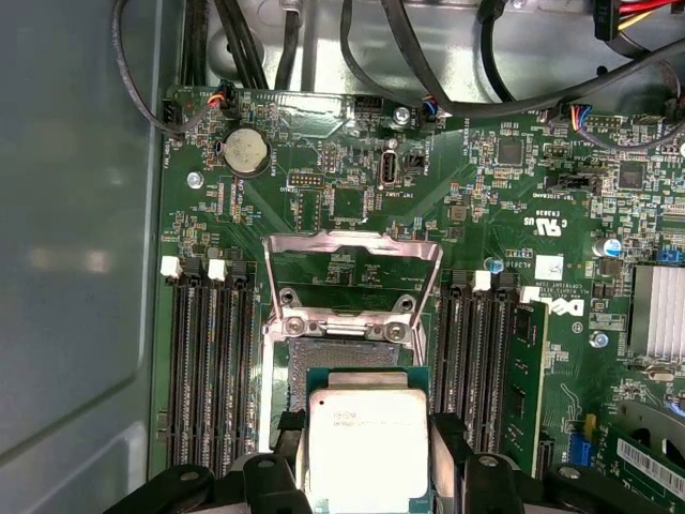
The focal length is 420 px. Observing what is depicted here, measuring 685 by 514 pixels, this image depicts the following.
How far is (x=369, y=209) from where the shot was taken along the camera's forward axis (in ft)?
0.65

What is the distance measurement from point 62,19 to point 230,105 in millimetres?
69

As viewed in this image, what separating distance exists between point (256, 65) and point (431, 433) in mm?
182

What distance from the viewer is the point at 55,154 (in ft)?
0.42

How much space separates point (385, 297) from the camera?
0.654 feet

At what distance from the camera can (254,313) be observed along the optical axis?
0.20m

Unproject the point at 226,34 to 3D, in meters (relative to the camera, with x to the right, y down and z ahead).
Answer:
(-0.057, -0.112, 0.206)

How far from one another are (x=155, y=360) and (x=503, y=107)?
199 millimetres

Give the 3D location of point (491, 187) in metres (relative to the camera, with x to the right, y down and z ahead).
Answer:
(0.070, -0.035, 0.198)

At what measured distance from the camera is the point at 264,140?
0.635 feet

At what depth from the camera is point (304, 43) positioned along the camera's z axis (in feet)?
0.69

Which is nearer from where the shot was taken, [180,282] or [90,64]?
[90,64]

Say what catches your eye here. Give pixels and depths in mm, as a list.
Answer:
- case wall (75, 237): 141 mm
- cpu cover (353, 269): 199 mm

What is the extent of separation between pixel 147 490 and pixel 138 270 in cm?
11.6

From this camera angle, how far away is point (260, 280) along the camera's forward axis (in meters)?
0.20

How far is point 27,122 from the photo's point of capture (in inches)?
4.55
